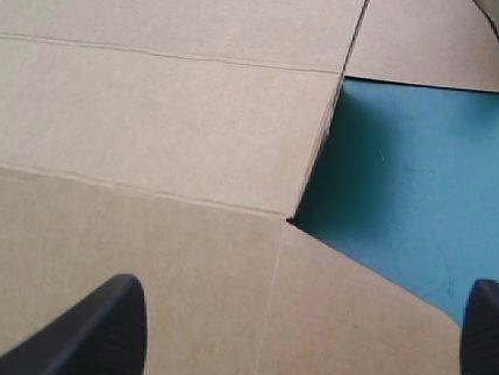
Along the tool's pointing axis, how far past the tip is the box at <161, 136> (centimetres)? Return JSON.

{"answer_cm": 24.1}

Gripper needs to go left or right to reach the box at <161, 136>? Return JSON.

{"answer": "left"}

